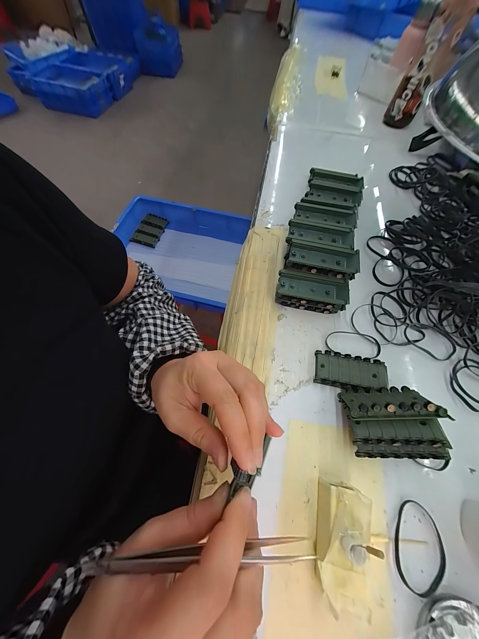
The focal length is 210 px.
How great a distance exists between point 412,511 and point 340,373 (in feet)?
0.494

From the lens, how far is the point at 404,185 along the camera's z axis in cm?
46.8

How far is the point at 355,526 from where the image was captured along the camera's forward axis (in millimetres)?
192

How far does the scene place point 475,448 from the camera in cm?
25.5

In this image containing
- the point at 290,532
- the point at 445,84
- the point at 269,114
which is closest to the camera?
the point at 290,532

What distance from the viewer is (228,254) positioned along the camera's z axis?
0.738 meters

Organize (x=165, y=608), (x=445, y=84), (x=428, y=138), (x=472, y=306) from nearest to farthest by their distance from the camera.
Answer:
(x=165, y=608) → (x=445, y=84) → (x=472, y=306) → (x=428, y=138)

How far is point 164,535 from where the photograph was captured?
127mm

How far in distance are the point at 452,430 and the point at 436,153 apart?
25.42 inches

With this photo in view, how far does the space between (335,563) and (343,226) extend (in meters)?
0.395

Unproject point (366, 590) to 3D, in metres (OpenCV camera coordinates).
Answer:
(0.104, 0.222, 0.175)

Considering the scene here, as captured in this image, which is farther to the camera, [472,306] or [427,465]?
[472,306]

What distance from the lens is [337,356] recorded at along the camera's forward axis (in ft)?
0.931

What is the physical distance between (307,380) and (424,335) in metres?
0.191

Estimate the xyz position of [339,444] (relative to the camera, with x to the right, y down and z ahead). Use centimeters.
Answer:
(11.6, 14.5, 24.8)

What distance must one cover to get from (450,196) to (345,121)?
0.510 metres

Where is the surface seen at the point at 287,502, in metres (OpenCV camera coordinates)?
(0.050, 0.193, 0.226)

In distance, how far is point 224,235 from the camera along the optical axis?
0.811 metres

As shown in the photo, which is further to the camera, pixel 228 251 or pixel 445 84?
pixel 228 251

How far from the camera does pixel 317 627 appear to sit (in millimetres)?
187

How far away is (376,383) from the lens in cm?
26.9

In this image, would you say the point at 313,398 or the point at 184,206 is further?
the point at 184,206

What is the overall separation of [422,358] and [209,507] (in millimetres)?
327
